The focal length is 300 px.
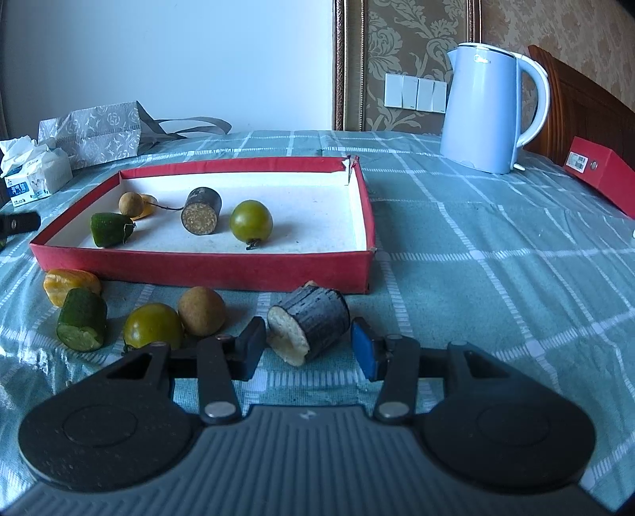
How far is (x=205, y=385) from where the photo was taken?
0.066 meters

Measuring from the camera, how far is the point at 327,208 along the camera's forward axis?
29.1 cm

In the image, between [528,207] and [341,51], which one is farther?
[341,51]

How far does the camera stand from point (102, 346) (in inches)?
5.90

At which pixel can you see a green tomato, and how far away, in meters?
(251, 220), 0.229 meters

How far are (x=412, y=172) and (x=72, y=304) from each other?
0.422 meters

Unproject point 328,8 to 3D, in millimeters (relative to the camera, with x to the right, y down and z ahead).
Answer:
(51, -609, 546)

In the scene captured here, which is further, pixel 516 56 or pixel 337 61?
pixel 337 61

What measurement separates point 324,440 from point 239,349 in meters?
0.054

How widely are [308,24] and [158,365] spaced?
786 mm

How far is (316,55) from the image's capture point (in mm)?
622

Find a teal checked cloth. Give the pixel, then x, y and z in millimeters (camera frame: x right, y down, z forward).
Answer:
(496, 258), at (170, 4, 228)

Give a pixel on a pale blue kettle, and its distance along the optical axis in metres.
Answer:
(490, 107), 0.388 metres

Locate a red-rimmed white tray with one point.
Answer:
(365, 222)

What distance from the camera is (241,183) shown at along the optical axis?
0.340 m

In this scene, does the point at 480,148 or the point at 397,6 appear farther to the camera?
the point at 397,6

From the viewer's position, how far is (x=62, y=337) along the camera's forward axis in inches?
5.21

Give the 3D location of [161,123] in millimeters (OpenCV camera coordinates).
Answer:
(-355, -316, 606)

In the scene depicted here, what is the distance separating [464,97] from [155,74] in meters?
0.763

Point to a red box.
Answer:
(599, 175)

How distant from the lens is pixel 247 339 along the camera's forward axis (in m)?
0.102

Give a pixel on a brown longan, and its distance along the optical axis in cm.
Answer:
(131, 203), 26.8 cm

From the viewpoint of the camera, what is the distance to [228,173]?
34.0cm
